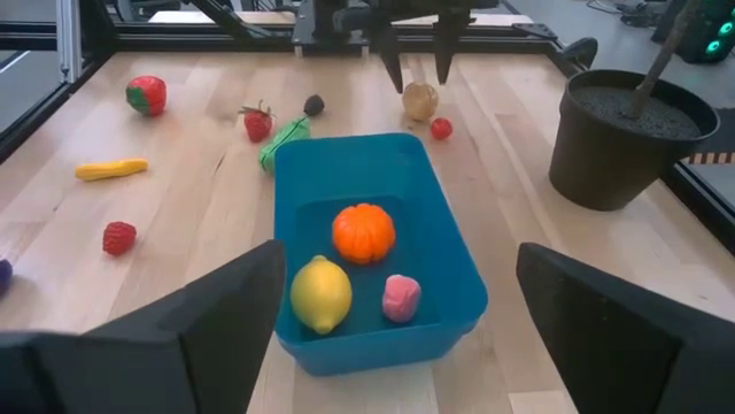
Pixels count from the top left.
What's the camera's distance to the lemon near (319, 292)?
25 cm.
What's the camera's distance to point (40, 171)?
39 cm.
What's the camera's distance to point (366, 215)?
31 cm.
What's the camera's distance to point (224, 367)?
7 cm.
